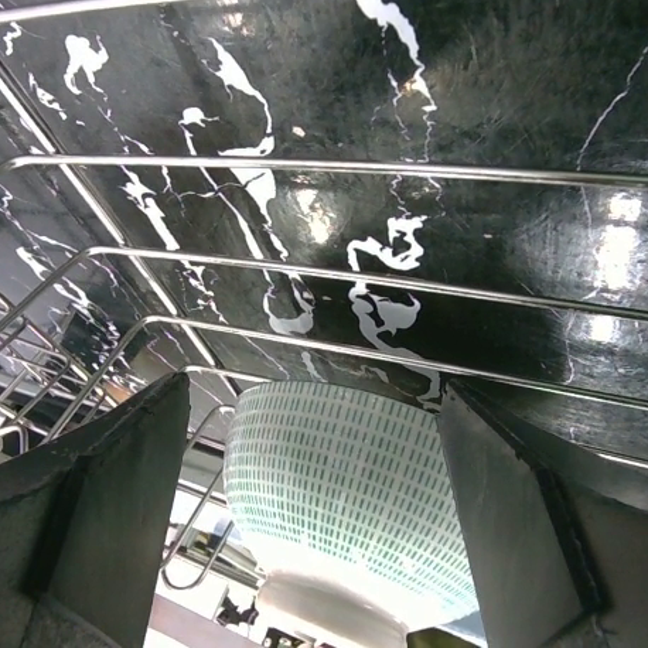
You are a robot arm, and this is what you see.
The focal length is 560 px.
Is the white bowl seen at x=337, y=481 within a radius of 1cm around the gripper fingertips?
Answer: No
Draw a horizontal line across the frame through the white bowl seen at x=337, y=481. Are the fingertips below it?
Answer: No
